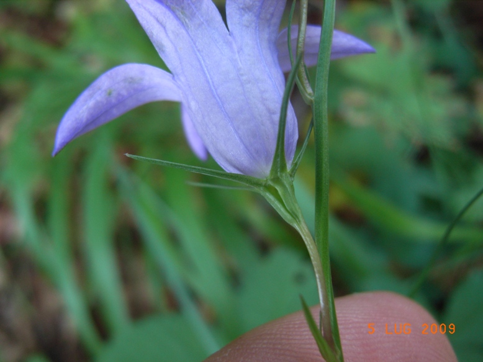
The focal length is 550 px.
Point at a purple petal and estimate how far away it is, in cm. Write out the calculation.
Location: (115, 99)
Edges: (57, 128), (167, 72)
Span in the image = √((167 - 57)² + (128 - 72)²) = 123 px
Real span ≈ 1.2 cm
Depth = focal length · real span / span in the image = 550 · 1.2 / 123 = 5.4 cm
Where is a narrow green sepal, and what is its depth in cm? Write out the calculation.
Location: (205, 171)
Edges: (125, 154), (263, 183)
Span in the image = √((263 - 125)² + (183 - 154)²) = 141 px
Real span ≈ 1.3 cm
Depth = focal length · real span / span in the image = 550 · 1.3 / 141 = 5.1 cm
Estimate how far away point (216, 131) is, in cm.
5.4
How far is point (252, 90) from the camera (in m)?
0.054
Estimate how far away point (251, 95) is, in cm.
5.4
